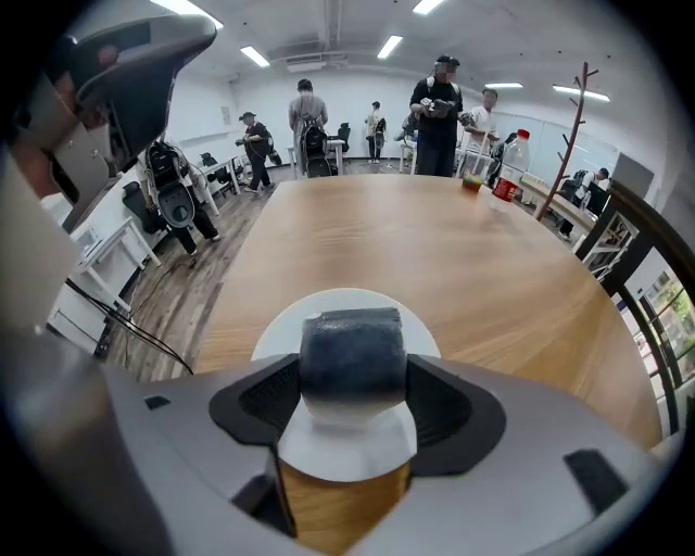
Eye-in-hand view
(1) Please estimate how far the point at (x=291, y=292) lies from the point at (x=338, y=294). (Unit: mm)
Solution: 64
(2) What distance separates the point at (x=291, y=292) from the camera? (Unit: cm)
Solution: 19.3
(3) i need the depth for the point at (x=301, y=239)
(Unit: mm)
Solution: 268
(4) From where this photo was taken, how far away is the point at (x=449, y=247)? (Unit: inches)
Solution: 9.9
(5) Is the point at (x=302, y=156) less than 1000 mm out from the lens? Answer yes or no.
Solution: No
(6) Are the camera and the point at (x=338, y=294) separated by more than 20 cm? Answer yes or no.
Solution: No
